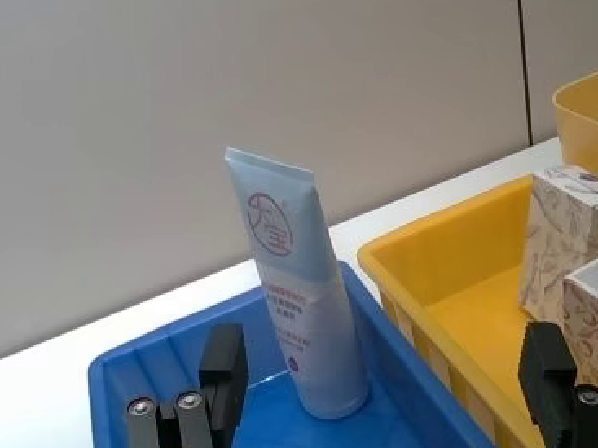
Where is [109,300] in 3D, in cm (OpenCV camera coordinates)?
(-16.0, 6.6, 56.2)

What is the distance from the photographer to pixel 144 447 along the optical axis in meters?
0.142

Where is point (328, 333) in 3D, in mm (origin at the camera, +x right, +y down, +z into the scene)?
(17, 61, 354)

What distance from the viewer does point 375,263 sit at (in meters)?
0.409

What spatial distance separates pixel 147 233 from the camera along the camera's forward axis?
545 millimetres

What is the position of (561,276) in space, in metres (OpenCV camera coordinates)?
(0.162, 0.032, 0.382)

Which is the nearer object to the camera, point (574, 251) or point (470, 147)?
point (574, 251)

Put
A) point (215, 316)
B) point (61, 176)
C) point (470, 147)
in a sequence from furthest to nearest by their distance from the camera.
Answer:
point (470, 147)
point (61, 176)
point (215, 316)

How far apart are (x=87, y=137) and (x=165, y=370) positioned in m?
0.185

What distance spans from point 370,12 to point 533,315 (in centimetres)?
27.4

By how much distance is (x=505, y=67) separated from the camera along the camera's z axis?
1.987 ft

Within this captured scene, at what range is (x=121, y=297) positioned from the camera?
56.5cm

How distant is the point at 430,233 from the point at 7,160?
303 millimetres

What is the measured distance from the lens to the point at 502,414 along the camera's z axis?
0.286 metres

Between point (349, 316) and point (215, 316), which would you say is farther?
point (215, 316)

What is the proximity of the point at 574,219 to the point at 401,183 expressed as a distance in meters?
0.267

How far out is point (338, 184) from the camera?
59.0cm

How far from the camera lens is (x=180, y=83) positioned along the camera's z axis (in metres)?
0.496

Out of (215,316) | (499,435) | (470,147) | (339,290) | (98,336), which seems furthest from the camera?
(470,147)

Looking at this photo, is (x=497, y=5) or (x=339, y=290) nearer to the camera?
(x=339, y=290)

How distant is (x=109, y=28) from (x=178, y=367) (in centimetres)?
23.6

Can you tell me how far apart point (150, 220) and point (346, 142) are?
180 mm

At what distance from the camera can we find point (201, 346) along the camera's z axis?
0.423m
